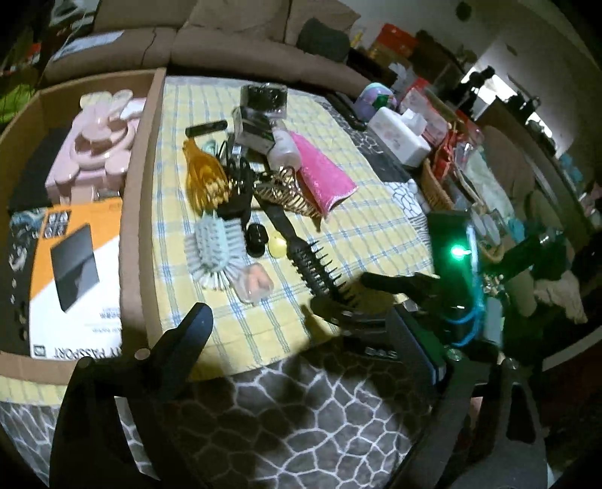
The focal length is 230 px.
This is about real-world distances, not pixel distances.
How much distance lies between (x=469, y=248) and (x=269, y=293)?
175mm

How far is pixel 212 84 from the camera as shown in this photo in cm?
40.7

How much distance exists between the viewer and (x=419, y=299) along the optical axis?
0.201 metres

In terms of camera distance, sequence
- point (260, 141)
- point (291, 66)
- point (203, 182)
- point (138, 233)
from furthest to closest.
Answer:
point (291, 66), point (260, 141), point (203, 182), point (138, 233)

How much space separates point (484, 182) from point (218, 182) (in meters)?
1.535

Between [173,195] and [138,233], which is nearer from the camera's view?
[138,233]

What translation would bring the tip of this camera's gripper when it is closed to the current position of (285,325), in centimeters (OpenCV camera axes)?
(-1.4, 4.5, 8.3)

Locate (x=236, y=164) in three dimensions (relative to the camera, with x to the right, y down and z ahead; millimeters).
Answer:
(-77, -96, 268)

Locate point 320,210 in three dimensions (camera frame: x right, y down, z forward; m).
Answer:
(0.028, -0.044, 0.318)

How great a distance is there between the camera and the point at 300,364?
198 millimetres

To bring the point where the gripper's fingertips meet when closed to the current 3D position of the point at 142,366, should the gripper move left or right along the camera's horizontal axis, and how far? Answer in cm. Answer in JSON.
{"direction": "left", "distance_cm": 5.4}

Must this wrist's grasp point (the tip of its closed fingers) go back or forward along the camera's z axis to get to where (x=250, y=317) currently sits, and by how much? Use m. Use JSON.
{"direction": "forward", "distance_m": 0.073}

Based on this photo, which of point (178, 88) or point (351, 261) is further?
point (178, 88)

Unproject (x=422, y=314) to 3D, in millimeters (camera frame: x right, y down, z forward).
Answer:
(97, 57, 160)

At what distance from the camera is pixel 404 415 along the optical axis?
0.202 meters

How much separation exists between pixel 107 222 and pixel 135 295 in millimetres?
102

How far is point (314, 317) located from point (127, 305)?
180 millimetres

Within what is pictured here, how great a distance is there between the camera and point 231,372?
0.552 feet

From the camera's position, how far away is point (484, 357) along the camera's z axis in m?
0.102

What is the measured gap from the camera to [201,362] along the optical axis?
16.2cm

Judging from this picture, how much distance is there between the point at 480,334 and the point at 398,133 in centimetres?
54.0

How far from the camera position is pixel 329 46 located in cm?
109.8

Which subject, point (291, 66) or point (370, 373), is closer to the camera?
point (370, 373)

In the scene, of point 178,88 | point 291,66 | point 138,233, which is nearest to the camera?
point 138,233

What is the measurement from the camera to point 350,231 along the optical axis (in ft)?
1.067

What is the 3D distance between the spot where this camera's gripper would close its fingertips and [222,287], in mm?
102

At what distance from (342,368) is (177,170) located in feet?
0.976
